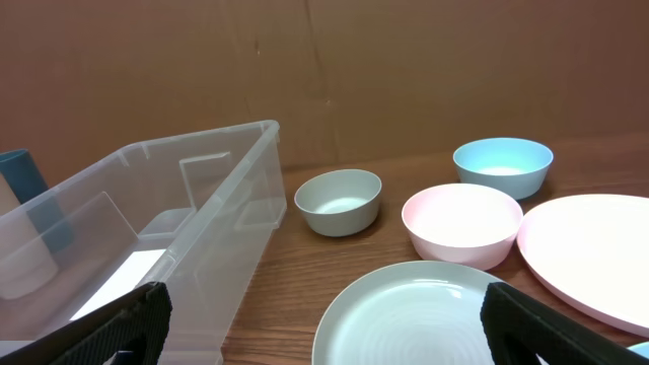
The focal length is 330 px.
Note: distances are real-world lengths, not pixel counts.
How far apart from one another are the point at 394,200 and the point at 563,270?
8.70 inches

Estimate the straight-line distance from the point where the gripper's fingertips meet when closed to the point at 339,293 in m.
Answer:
0.26

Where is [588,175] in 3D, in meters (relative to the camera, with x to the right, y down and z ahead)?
(0.363, -0.007, 0.442)

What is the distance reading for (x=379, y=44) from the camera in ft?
1.75

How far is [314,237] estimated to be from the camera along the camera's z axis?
44.4cm

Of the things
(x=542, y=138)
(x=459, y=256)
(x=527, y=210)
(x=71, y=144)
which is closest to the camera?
(x=459, y=256)

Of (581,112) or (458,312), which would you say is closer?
(458,312)

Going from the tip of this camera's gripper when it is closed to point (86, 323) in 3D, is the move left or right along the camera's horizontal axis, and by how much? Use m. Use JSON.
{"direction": "left", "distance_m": 0.049}

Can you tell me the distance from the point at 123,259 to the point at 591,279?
1.864 feet

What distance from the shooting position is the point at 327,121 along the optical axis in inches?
24.00

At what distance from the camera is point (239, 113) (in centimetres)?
62.7

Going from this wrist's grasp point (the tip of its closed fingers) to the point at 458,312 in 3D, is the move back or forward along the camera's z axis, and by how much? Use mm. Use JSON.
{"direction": "forward", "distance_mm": 199}

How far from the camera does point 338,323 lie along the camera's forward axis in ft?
0.99

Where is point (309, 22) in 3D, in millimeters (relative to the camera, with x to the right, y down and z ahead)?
(-19, -258, 533)

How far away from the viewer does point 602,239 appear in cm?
33.6

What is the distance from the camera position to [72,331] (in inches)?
2.57

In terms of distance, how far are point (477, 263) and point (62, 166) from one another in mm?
876

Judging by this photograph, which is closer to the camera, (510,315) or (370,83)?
(510,315)

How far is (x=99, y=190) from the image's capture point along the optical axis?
1.549 ft

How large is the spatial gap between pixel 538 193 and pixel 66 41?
831 millimetres

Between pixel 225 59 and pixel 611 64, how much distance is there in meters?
0.62

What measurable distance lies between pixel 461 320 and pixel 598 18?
19.34 inches

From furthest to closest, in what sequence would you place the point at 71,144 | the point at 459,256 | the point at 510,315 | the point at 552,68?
the point at 71,144 → the point at 552,68 → the point at 459,256 → the point at 510,315

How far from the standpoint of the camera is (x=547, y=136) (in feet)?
1.84

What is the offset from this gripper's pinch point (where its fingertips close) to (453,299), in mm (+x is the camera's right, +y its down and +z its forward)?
(124, 76, 212)

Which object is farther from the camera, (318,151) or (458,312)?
(318,151)

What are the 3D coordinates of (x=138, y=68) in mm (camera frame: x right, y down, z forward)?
(-344, -212, 613)
